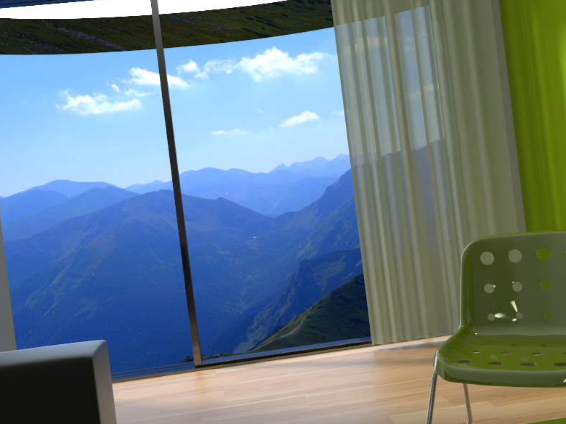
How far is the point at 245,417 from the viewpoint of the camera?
9.80ft

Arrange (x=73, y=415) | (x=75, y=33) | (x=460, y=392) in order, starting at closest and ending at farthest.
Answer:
(x=73, y=415)
(x=460, y=392)
(x=75, y=33)

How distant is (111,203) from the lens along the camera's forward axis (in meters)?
9.89

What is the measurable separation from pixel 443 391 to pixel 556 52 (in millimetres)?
2019

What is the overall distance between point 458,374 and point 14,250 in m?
8.61

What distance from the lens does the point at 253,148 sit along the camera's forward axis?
1026cm

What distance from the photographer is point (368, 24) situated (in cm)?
405

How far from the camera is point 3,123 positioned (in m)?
9.31

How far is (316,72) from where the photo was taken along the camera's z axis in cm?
1019

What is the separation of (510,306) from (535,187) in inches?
81.2

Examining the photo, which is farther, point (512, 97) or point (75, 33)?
point (75, 33)

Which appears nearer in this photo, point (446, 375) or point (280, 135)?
point (446, 375)

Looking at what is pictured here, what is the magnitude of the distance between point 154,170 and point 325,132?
9.06 ft

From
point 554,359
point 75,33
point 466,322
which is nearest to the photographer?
point 554,359

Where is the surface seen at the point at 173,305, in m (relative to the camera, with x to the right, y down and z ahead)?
(-1.72, 1.47, 10.08)

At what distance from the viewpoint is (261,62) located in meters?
10.3

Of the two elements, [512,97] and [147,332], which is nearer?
[512,97]

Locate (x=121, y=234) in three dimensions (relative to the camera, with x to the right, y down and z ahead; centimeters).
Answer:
(-250, 35, 992)

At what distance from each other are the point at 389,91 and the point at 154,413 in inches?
92.8

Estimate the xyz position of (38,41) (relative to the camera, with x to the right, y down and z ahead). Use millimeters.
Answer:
(-3676, -2558, 9610)

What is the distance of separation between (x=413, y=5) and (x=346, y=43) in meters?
0.48

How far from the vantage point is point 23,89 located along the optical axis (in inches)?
373

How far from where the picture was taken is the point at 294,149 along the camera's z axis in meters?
10.3
